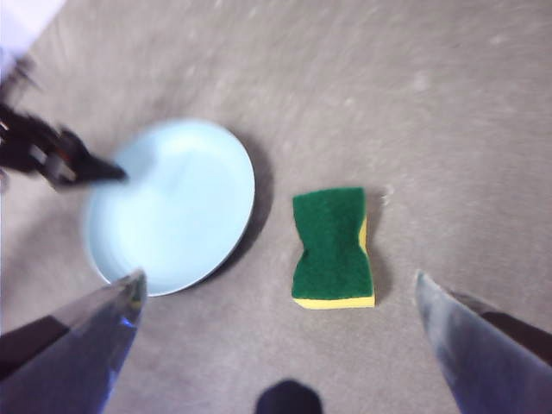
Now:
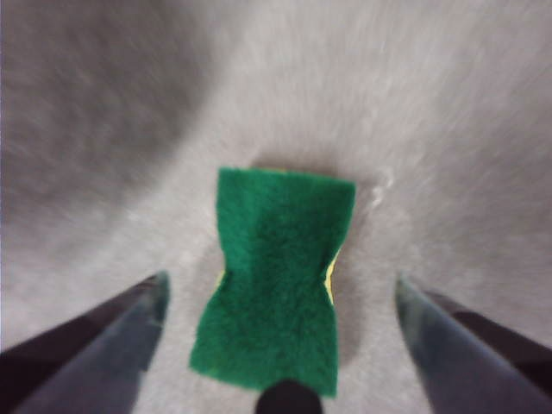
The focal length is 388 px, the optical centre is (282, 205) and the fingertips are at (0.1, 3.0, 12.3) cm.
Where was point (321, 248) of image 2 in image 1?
[351, 224]
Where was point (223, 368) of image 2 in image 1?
[310, 290]
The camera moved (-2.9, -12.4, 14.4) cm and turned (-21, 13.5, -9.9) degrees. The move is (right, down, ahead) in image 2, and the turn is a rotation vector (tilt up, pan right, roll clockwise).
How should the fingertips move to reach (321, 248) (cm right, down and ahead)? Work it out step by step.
Match in image 1: (351, 224)
Lens distortion: small
Corrected for the turn = (351, 224) rotated by (21, -13.5, 9.9) degrees = (268, 82)
Parallax in y = 82 - 248 = -166 px
Pixels from centre = 82 - 205 = -123 px
Depth = (focal length * move down - pixels from centre * move ahead) / parallax = (388 * (-12.4) - (-123) * 14.4) / (-166) = (-4811.2 - (-1771.2)) / (-166) = -3040 / (-166) = 18.3 cm
Right of the camera = (x - centre x) * depth / focal length = (321 - 282) * 18.3 / 388 = 1.8 cm
Down from the camera = (y - centre y) * depth / focal length = (248 - 205) * 18.3 / 388 = 2.0 cm
Offset = (right, down, depth) - fingertips = (1.8, 2.0, 18.3) - (0.1, 3.0, 12.3) = (1.7, -1.0, 6.0) cm
Between the fingers? no
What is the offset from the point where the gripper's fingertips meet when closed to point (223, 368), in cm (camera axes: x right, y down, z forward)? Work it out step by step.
Match in image 1: (310, 290)
Lens distortion: small
Corrected for the turn = (310, 290) rotated by (21, -13.5, 9.9) degrees = (215, 142)
Parallax in y = 142 - 368 = -226 px
Pixels from centre = 142 - 205 = -63 px
Depth = (focal length * move down - pixels from centre * move ahead) / parallax = (388 * (-12.4) - (-63) * 14.4) / (-226) = (-4811.2 - (-907.2)) / (-226) = -3904 / (-226) = 17.3 cm
Right of the camera = (x - centre x) * depth / focal length = (223 - 282) * 17.3 / 388 = -2.6 cm
Down from the camera = (y - centre y) * depth / focal length = (368 - 205) * 17.3 / 388 = 7.3 cm
Offset = (right, down, depth) - fingertips = (-2.6, 7.3, 17.3) - (0.1, 3.0, 12.3) = (-2.7, 4.3, 5.0) cm
Between the fingers? no
